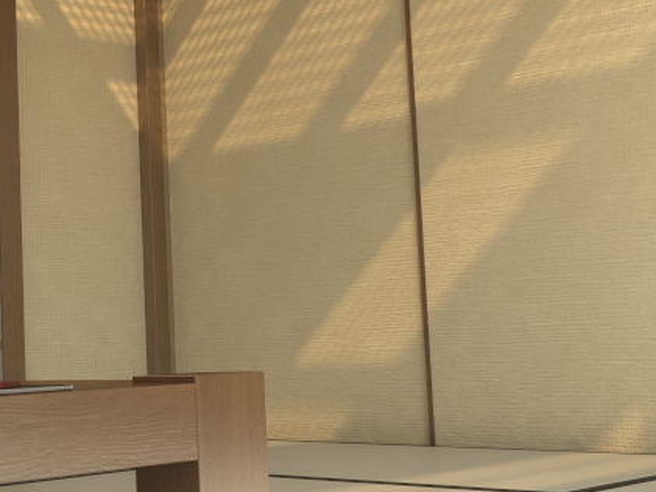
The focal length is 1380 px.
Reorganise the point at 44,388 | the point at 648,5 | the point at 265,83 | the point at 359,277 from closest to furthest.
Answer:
1. the point at 44,388
2. the point at 648,5
3. the point at 359,277
4. the point at 265,83

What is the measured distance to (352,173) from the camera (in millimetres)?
5258

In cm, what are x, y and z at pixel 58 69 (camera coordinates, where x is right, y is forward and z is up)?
(-112, 564, 73)

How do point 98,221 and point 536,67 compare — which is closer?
point 536,67

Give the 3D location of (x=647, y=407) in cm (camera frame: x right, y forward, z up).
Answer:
(98, 442, -49)

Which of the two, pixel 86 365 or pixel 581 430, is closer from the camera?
pixel 581 430

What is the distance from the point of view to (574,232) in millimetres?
4596

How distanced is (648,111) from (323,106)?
1.39 meters

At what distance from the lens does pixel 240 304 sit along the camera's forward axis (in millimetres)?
5652

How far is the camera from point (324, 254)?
17.5ft

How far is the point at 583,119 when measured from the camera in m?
4.58

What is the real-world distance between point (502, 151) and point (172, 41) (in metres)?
1.82

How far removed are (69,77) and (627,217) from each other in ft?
7.96

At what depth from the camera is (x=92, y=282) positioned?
18.7 ft

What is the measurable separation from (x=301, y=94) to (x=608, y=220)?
4.77 feet

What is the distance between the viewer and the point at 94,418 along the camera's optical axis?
66.8 inches

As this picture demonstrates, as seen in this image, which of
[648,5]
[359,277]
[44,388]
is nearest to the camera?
[44,388]

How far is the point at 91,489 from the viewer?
3.76 m

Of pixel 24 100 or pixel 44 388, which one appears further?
pixel 24 100

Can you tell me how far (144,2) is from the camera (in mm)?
5931

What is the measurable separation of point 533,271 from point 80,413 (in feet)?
10.4

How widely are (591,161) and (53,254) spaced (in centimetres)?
222

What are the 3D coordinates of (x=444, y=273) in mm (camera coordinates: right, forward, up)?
(407, 4939, -94)
